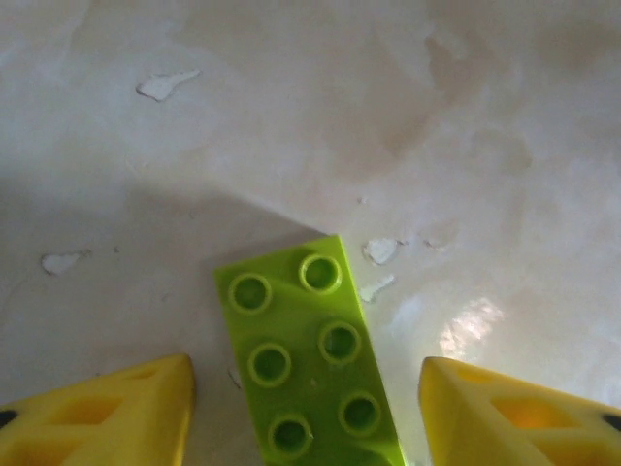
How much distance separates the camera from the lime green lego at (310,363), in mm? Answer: 82mm
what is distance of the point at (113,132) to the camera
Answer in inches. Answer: 3.9in
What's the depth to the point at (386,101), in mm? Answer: 104mm
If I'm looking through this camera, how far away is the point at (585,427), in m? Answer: 0.061m
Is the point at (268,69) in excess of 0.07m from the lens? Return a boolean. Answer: true
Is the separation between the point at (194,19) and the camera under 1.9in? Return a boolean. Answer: false
